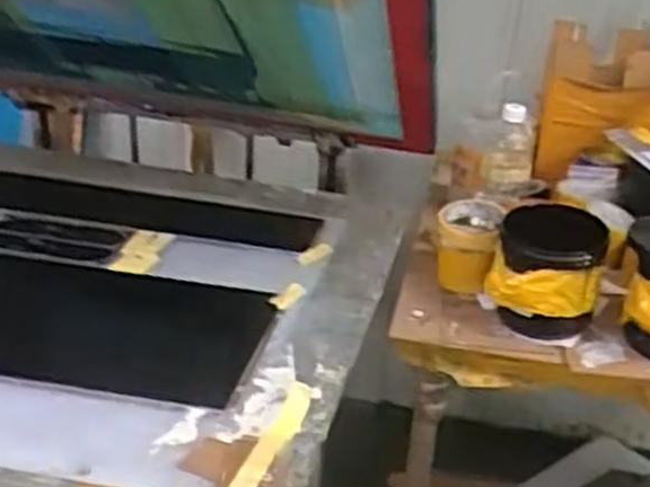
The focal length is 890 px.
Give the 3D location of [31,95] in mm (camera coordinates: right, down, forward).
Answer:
(-446, -226, 1431)

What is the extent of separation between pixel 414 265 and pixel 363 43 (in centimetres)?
31.7

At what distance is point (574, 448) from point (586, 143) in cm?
90.8

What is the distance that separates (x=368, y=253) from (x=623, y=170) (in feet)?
1.41

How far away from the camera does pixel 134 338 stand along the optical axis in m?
1.33

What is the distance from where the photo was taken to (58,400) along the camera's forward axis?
826 mm

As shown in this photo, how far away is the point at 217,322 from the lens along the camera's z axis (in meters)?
1.30

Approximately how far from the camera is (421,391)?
1.06 metres

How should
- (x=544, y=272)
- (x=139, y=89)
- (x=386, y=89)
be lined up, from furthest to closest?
1. (x=139, y=89)
2. (x=386, y=89)
3. (x=544, y=272)

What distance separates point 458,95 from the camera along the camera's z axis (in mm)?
1343

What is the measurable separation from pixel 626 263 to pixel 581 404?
0.93 m

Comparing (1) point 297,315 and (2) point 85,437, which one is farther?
(1) point 297,315

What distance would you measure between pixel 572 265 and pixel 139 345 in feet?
2.19

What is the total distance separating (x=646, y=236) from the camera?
0.97 m

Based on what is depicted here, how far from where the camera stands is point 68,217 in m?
1.16

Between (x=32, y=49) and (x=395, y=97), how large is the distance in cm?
48.9

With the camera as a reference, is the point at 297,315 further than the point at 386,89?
No

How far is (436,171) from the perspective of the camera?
4.935 ft

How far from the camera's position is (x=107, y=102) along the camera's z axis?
1341 mm

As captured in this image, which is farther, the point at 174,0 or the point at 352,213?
the point at 352,213

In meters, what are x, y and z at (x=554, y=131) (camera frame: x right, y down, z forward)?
(0.370, -0.181, 1.403)

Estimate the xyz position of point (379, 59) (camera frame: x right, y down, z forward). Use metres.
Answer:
(0.066, -0.216, 1.050)

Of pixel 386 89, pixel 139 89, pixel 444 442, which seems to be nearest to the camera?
pixel 386 89
